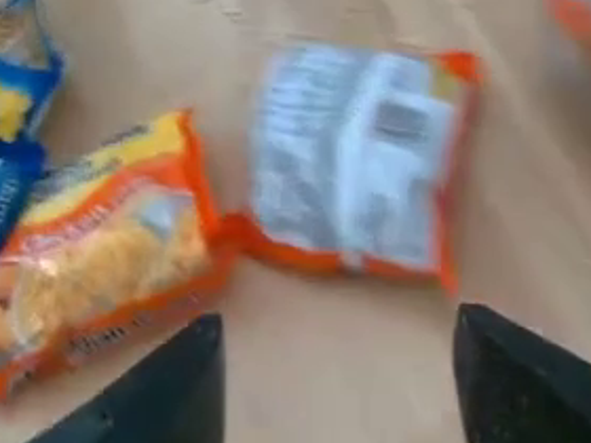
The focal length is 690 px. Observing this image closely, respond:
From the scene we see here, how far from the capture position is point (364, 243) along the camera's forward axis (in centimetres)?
30.3

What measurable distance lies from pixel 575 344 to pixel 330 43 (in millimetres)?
215

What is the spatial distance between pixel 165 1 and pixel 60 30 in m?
0.07

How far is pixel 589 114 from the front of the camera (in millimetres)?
354

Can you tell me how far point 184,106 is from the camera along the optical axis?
39.8cm

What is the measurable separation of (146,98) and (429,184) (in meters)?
0.19

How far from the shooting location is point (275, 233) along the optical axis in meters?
0.32

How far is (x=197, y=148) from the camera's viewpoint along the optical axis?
1.133 ft

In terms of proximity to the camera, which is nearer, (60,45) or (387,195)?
(387,195)

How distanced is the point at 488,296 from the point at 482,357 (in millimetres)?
235

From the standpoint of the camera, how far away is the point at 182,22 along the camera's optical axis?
0.43 metres

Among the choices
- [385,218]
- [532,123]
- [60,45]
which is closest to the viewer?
[385,218]

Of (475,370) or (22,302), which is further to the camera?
(22,302)

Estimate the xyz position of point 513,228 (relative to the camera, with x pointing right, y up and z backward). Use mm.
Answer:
(104, -4, -331)

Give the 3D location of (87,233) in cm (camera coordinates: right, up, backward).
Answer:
(-9.8, -0.5, -31.8)

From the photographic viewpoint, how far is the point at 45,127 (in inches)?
16.04

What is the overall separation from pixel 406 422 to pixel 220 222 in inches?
5.01

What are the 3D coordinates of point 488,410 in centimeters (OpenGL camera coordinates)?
(2.6, -2.5, -9.1)

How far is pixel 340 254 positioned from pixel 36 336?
143 mm

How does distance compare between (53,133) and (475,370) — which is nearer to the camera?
(475,370)

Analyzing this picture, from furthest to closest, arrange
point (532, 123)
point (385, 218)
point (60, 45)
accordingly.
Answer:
point (60, 45), point (532, 123), point (385, 218)

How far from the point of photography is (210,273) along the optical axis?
0.32m

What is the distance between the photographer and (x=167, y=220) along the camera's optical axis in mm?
317
